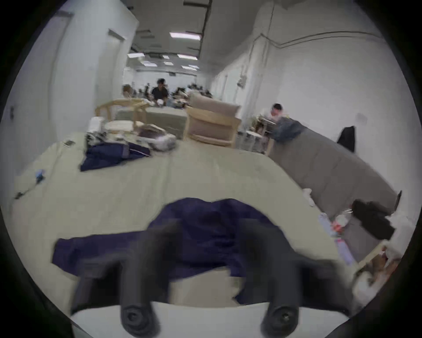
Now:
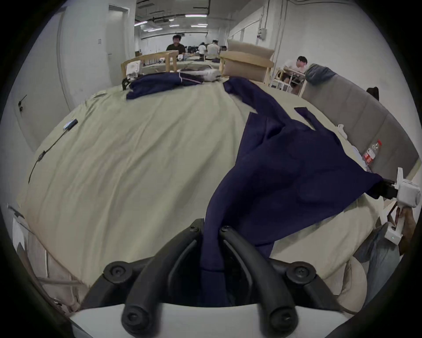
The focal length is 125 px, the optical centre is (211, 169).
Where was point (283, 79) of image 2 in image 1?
[257, 129]
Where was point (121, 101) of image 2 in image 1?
[76, 168]
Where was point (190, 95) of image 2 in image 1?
[125, 180]
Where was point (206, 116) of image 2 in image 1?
[122, 220]
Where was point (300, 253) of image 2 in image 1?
out of view
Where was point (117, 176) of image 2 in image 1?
out of view
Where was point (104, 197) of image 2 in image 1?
out of view
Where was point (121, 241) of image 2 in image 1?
out of view
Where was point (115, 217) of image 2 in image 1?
out of view
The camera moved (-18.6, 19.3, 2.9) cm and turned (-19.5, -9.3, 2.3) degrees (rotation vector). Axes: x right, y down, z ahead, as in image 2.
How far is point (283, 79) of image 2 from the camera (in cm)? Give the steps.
In image 1: (257, 129)
Lens distortion: too large to triangulate
Depth ≈ 198.0 cm
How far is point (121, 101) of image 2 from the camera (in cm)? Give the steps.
In image 1: (76, 168)
Lens distortion: too large to triangulate
Depth ≈ 41.3 cm
